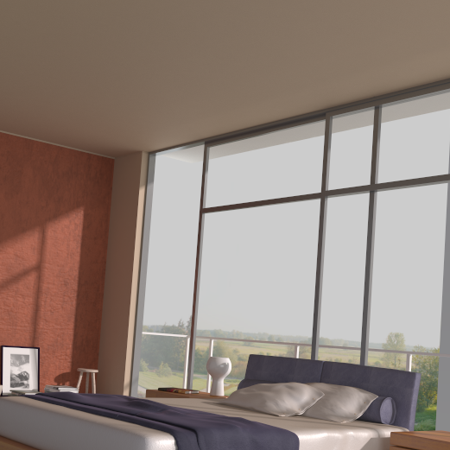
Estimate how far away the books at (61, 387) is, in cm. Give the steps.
Endpoints: (44, 388), (77, 388)
True span ≈ 36.4 cm
Span in the image = 77 - 44 = 33 px
Focal length ≈ 770 px
Depth = focal length * true span / span in the image = 770 * 36.4 / 33 = 849.3 cm
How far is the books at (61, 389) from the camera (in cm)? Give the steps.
Endpoints: (44, 388), (78, 389)
True span ≈ 36.9 cm
Span in the image = sqrt((78 - 44)^2 + (389 - 388)^2) = 34 px
Depth = focal length * true span / span in the image = 770 * 36.9 / 34 = 835.7 cm
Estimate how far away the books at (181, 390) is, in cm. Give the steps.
Endpoints: (158, 388), (199, 393)
True span ≈ 37.1 cm
Span in the image = sqrt((199 - 158)^2 + (393 - 388)^2) = 41 px
Depth = focal length * true span / span in the image = 770 * 37.1 / 41 = 696.8 cm
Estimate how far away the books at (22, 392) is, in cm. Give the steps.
Endpoints: (9, 391), (37, 393)
True span ≈ 30.3 cm
Span in the image = sqrt((37 - 9)^2 + (393 - 391)^2) = 28 px
Depth = focal length * true span / span in the image = 770 * 30.3 / 28 = 833.2 cm
